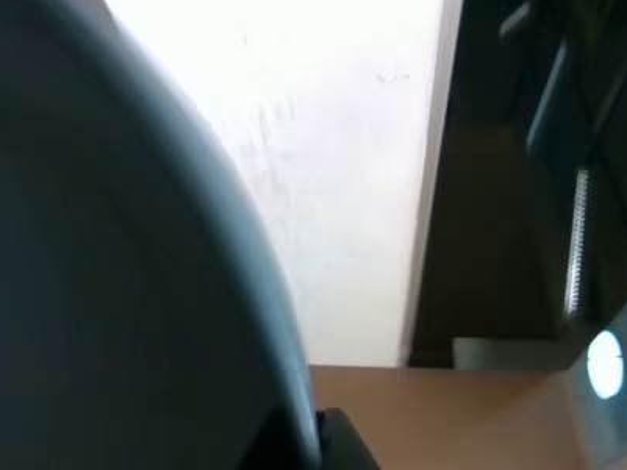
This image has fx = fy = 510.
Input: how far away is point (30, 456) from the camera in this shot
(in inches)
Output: 5.1
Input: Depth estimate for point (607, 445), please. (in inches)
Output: 45.8
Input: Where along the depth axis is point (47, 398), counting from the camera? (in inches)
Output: 5.0
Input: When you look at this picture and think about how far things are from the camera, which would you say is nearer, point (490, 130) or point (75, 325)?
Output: point (75, 325)
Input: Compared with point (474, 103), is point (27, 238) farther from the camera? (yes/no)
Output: no
